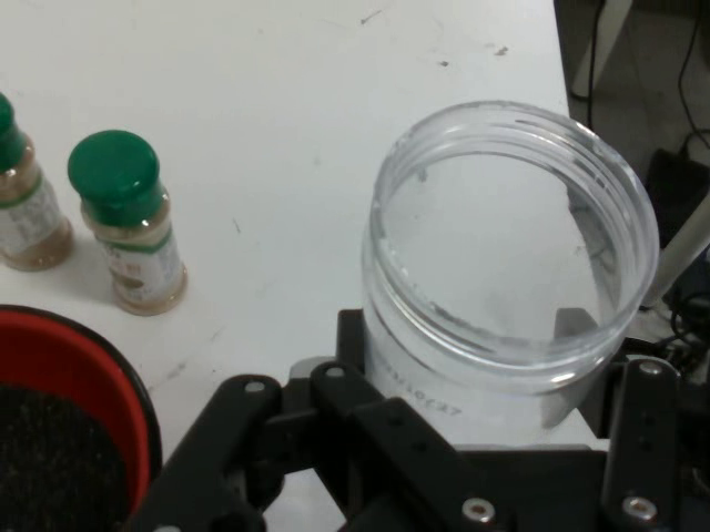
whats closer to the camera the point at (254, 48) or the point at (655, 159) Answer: The point at (254, 48)
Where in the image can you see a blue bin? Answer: Can't see any blue bin
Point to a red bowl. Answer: (79, 359)
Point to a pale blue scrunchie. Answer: Not in view
